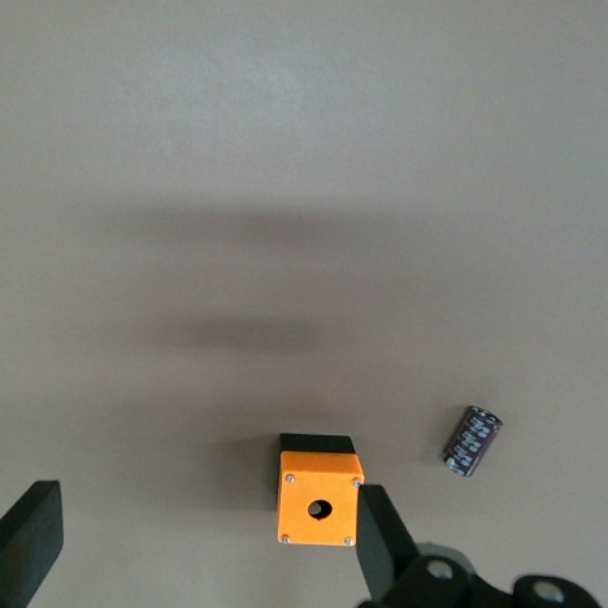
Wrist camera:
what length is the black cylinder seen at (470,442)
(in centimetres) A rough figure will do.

7 centimetres

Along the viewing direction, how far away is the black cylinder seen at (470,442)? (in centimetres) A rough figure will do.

47 centimetres

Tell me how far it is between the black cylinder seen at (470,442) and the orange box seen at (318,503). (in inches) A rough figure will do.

6 inches

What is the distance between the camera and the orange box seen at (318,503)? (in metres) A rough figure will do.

0.46 metres

